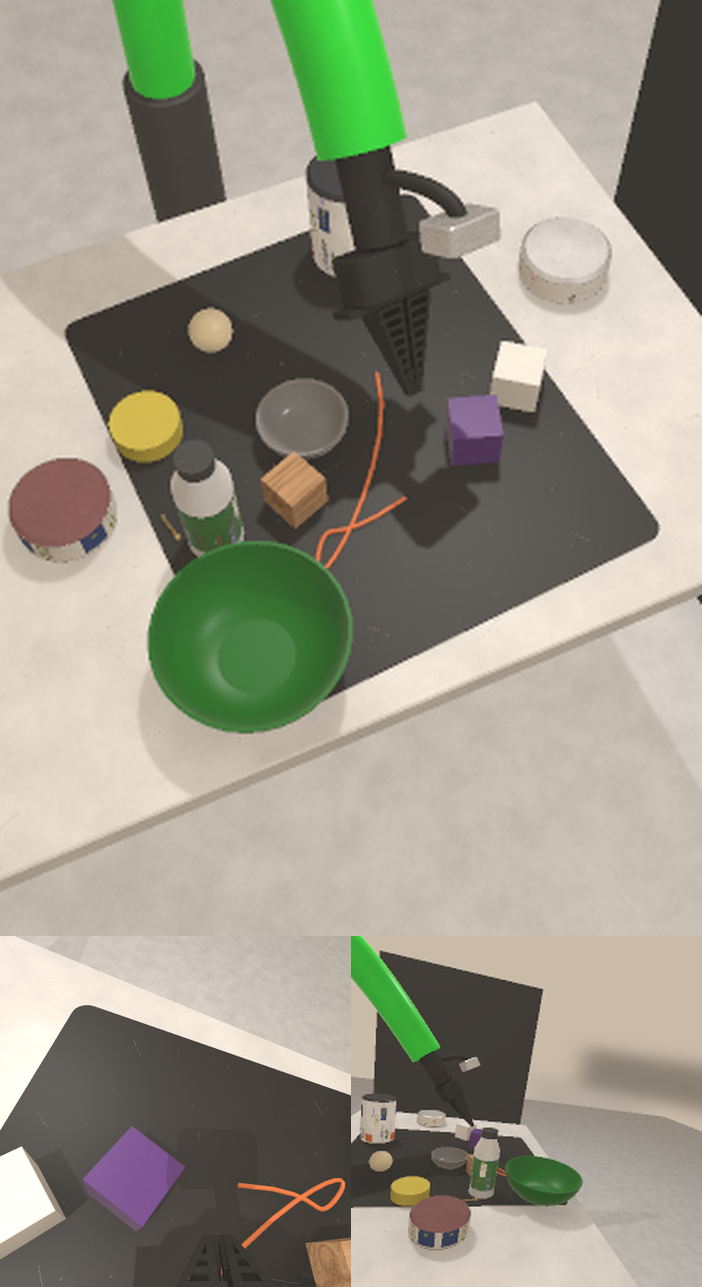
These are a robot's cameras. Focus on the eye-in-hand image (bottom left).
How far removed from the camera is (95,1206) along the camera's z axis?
0.189m

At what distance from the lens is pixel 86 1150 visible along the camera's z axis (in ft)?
0.670

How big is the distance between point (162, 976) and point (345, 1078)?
1171mm

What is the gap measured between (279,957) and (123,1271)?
5.962 feet

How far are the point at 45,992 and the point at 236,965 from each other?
1.420 meters

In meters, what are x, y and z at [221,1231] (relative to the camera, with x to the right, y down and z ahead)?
(0.033, 0.087, 0.198)

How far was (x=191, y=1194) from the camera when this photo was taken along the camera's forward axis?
0.205m

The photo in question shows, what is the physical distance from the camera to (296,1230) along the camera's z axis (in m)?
0.209

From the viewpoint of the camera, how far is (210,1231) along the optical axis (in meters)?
0.196

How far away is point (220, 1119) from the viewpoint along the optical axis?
23.9cm

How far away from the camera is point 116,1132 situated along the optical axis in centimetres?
21.5

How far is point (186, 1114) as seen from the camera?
0.770 feet

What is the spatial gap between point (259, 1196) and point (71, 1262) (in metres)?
0.139

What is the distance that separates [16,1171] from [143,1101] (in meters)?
0.107

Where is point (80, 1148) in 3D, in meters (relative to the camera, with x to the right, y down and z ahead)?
(-0.069, 0.027, 0.204)

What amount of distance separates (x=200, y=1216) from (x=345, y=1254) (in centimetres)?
9.5

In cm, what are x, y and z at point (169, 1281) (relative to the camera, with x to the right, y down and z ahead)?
(-0.3, 10.9, 17.8)

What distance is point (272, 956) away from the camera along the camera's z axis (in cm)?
155.6
